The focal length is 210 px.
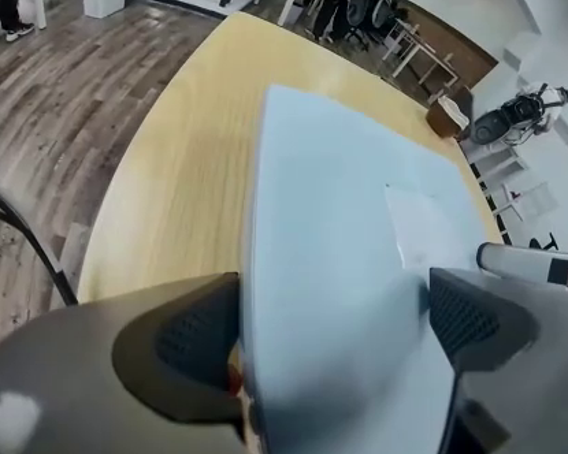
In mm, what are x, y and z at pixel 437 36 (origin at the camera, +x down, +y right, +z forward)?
(-4173, 3245, 2445)

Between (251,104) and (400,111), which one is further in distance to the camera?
(400,111)

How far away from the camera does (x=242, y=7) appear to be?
1.635 metres

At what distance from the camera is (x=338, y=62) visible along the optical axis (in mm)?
313

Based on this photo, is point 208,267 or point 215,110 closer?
point 208,267

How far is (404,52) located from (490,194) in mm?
4145

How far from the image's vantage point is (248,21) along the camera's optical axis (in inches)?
9.76

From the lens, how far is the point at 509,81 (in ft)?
4.253

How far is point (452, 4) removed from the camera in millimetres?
1753

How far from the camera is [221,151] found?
0.175m

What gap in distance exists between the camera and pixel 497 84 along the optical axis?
4.865ft

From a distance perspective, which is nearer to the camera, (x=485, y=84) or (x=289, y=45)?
(x=289, y=45)

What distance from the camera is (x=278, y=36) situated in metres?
0.264

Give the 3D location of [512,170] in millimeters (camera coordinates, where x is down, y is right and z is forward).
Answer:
(-571, 2976, 1609)

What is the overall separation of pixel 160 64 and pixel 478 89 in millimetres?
4073

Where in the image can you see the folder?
(327, 185)

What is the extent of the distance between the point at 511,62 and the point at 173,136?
4.050m

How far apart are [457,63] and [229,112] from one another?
4842mm
